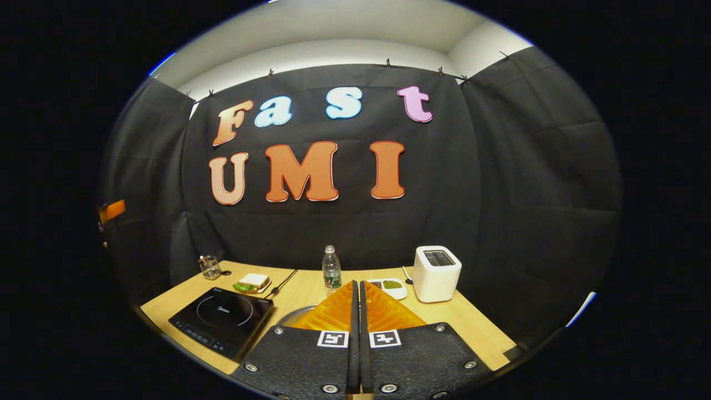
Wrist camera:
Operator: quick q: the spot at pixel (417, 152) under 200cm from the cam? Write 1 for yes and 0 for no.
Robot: 1
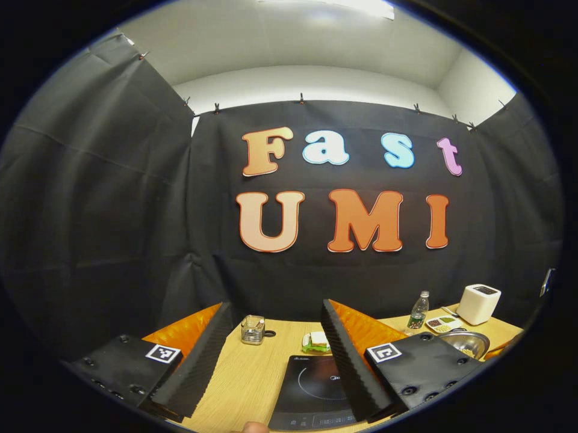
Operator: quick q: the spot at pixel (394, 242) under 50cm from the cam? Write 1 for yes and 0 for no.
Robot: 0
